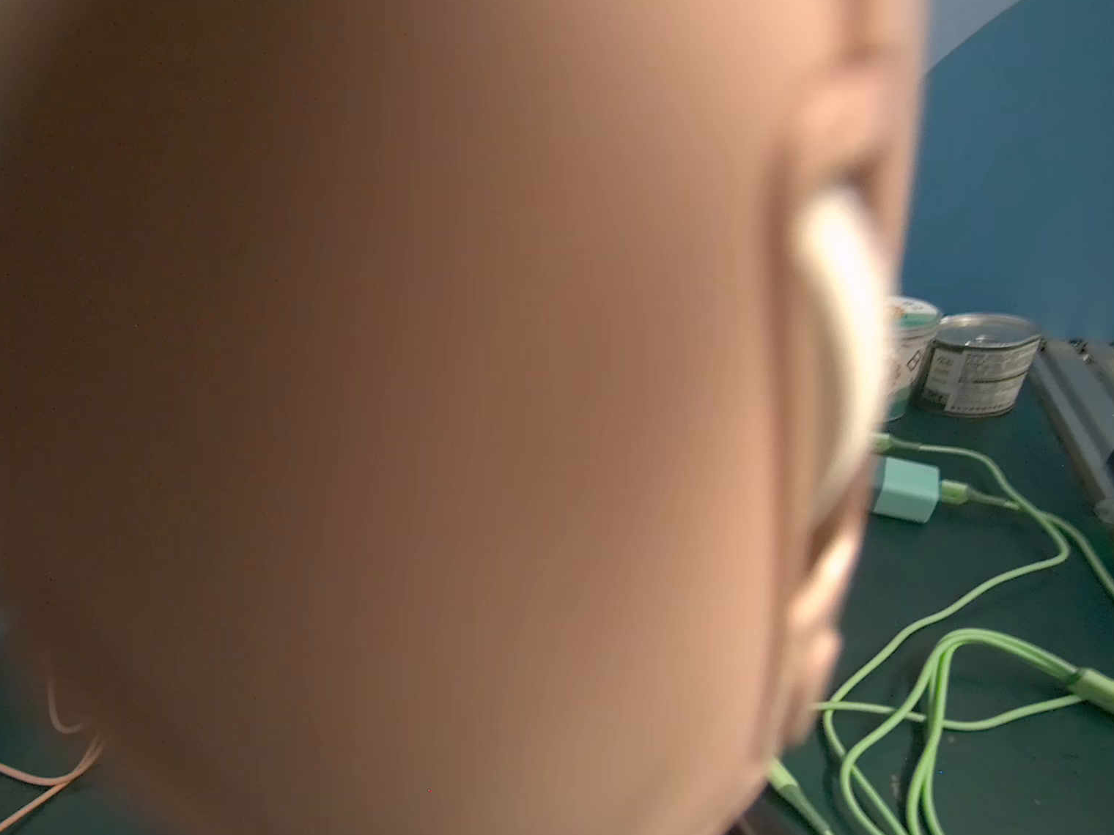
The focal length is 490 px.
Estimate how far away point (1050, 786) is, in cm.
22.2
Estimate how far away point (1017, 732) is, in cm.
24.0
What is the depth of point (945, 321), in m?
0.451
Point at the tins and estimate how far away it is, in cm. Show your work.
Location: (983, 366)
Endpoints: (956, 416), (996, 313)
Apparent size = √((996 - 956)² + (416 - 313)²) = 110 px
Actual size ≈ 9.8 cm
Distance from the camera = focal length · actual size / apparent size = 490 · 9.8 / 110 = 43.7 cm
